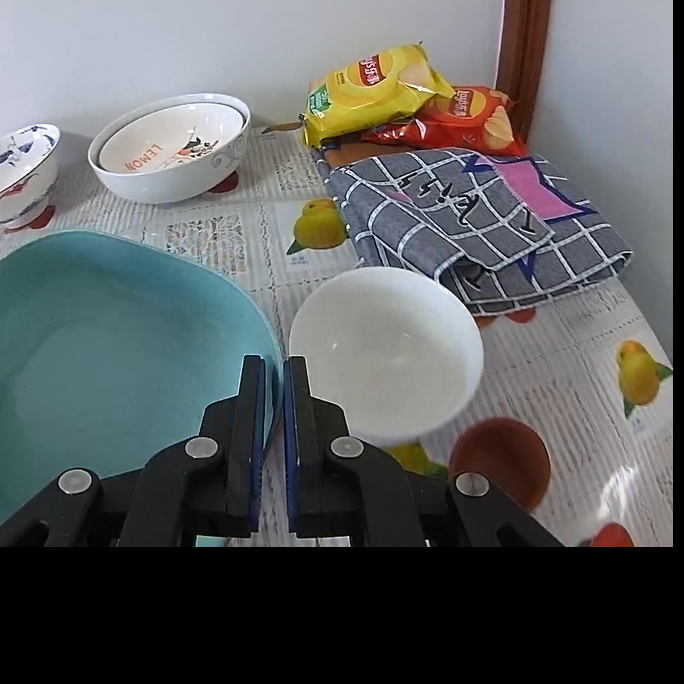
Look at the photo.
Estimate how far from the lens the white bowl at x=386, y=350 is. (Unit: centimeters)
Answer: 29.8
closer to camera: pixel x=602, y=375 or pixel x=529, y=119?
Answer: pixel x=602, y=375
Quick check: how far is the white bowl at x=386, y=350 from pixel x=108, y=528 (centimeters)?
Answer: 25.5
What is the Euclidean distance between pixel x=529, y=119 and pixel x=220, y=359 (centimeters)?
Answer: 66.3
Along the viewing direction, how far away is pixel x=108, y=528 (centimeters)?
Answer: 5.6
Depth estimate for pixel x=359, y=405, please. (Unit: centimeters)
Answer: 27.1
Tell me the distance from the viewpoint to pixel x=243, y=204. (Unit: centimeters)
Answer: 41.8
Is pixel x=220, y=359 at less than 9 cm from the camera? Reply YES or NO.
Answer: NO
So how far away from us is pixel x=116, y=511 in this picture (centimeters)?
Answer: 5.7
